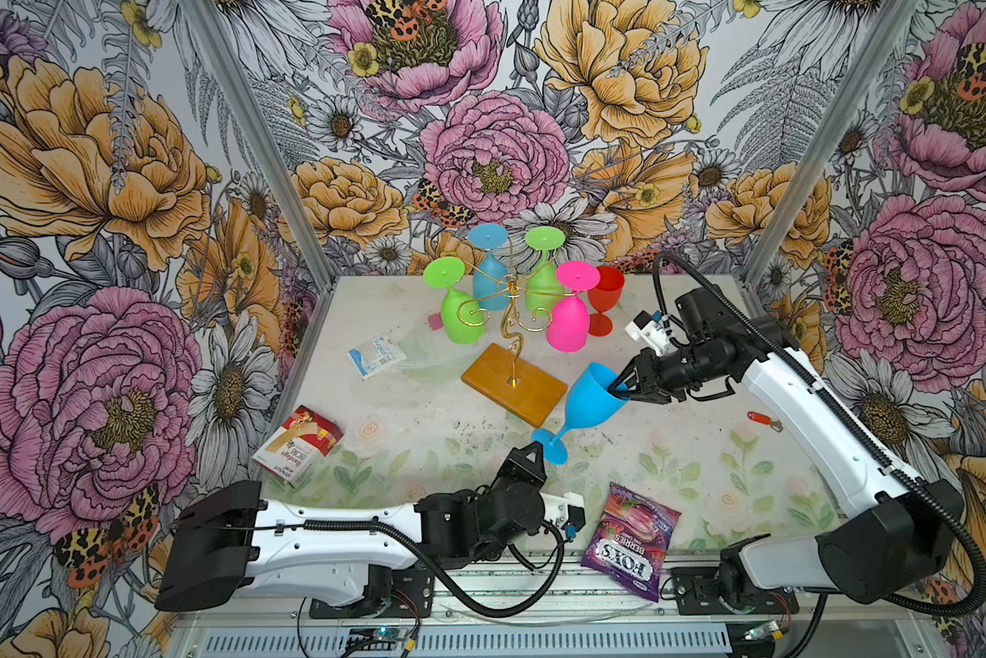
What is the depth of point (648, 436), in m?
0.949
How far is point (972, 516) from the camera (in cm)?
67.5
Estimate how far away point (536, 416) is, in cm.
95.9
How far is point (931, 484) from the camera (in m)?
0.420
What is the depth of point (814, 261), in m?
1.028
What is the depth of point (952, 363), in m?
0.704
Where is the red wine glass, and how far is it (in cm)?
(606, 295), 104.2 cm
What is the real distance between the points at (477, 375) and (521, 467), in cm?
40.4
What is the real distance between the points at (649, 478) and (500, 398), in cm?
34.7
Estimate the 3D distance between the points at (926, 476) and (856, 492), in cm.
48.9
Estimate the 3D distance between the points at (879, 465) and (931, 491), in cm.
4.3
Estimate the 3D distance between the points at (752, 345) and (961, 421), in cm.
45.4
